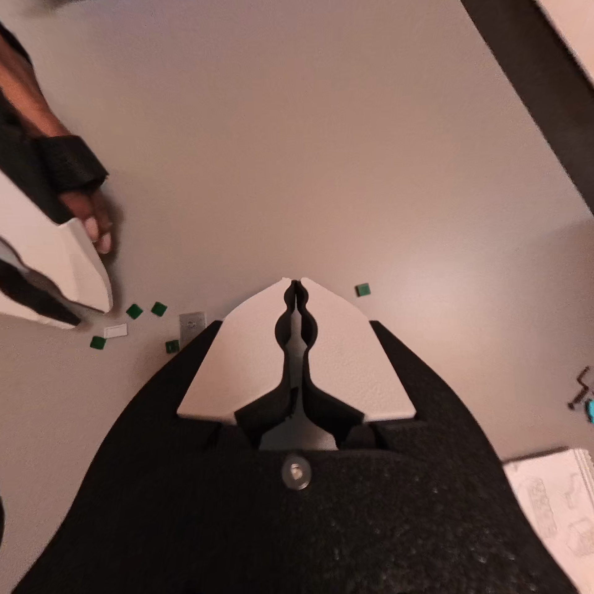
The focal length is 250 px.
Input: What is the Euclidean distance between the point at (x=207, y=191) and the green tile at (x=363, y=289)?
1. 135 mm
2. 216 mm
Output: 1
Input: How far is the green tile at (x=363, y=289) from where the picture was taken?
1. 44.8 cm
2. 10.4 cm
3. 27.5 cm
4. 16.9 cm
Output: 4
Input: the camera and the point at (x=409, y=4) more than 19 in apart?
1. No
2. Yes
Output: 1
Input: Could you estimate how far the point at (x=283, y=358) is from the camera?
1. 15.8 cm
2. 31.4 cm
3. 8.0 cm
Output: 3
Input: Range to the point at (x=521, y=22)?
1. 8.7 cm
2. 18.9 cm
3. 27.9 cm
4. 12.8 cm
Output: 2
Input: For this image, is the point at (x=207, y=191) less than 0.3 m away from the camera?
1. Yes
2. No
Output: 1
